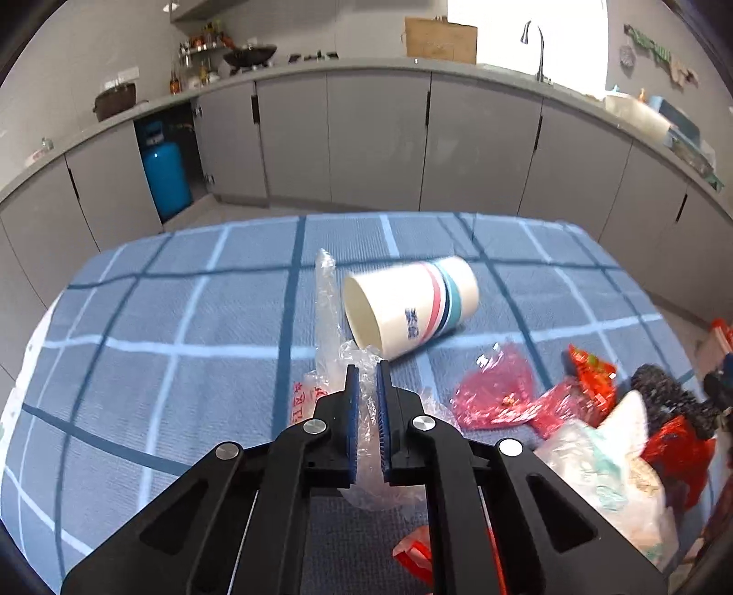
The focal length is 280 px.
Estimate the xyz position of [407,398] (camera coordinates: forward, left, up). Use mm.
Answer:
(94, -15, -34)

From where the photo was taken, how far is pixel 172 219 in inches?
52.10

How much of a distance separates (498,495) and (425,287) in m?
0.143

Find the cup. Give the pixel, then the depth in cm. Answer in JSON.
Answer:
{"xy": [408, 309], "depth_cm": 17.5}

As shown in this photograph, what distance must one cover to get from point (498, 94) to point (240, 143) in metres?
1.242

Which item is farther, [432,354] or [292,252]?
[292,252]

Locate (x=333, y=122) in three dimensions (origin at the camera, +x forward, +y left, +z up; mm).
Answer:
(1036, 129, 764)

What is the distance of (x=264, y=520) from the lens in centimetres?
4.3

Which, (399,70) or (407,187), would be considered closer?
(399,70)

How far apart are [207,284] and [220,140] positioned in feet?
4.759

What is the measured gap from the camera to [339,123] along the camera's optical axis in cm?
103.2

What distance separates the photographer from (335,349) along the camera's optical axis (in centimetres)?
14.0

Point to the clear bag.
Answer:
(362,398)

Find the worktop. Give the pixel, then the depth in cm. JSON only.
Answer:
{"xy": [150, 329], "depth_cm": 22.4}

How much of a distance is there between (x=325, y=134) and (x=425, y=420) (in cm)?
128.2

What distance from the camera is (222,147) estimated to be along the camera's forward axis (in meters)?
1.272

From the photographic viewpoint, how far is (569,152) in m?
0.755

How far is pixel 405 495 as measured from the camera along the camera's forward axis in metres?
0.110

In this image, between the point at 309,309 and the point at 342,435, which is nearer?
the point at 342,435

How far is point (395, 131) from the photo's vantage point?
0.985m

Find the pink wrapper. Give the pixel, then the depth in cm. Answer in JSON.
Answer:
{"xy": [497, 389], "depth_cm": 16.8}
